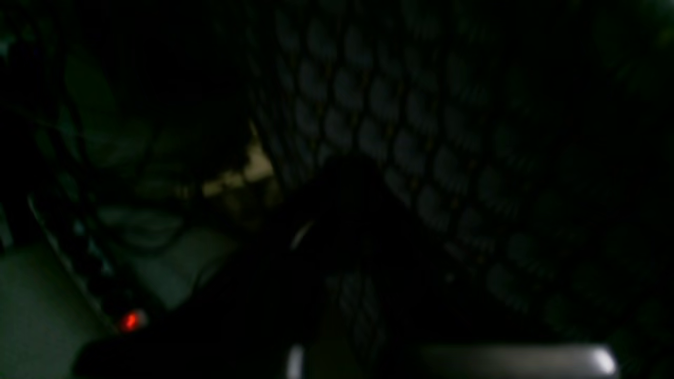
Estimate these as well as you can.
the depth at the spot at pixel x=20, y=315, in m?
Approximately 0.441 metres
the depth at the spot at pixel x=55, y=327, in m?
Approximately 0.459 metres
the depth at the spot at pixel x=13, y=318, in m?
Approximately 0.433 metres
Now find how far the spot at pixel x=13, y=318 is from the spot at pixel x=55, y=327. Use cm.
Approximately 5.6 centimetres
